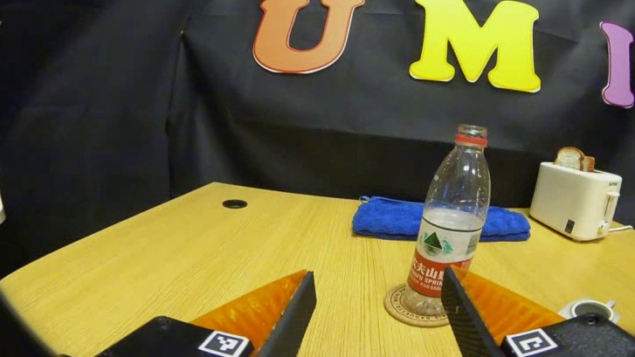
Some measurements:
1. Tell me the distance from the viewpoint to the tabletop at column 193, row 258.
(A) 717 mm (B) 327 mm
(B) 327 mm
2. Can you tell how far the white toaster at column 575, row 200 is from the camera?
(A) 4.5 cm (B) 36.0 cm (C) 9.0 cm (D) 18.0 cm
(B) 36.0 cm
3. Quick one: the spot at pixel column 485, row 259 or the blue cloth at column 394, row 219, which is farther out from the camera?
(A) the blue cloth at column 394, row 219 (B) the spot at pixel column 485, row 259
(A) the blue cloth at column 394, row 219
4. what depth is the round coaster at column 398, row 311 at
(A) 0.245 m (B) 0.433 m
(A) 0.245 m
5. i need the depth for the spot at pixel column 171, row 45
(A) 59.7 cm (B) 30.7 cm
(A) 59.7 cm
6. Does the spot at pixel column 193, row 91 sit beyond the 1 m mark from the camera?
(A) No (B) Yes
(A) No
